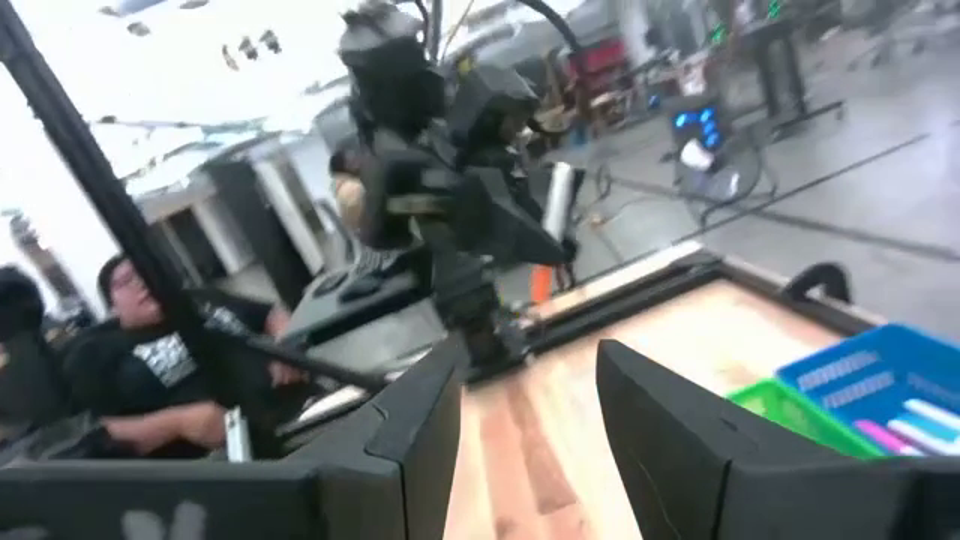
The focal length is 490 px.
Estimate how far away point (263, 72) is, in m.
4.18
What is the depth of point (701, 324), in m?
0.63
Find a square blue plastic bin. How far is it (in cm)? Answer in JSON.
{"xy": [891, 366], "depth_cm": 41.1}
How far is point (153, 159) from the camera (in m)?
4.04
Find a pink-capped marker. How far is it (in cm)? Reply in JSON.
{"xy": [902, 444], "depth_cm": 35.9}
